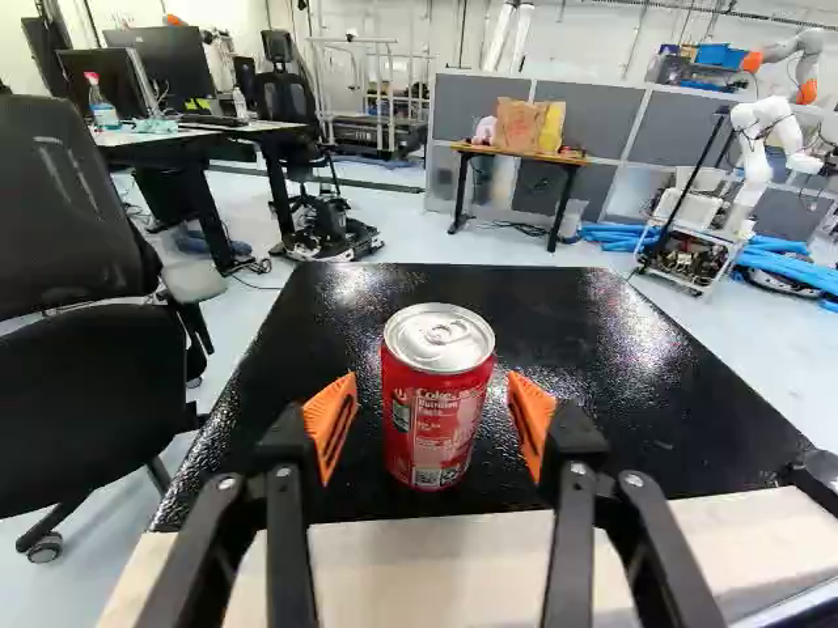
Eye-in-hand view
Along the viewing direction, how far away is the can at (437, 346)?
0.146 m
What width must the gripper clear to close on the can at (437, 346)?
0.051 m
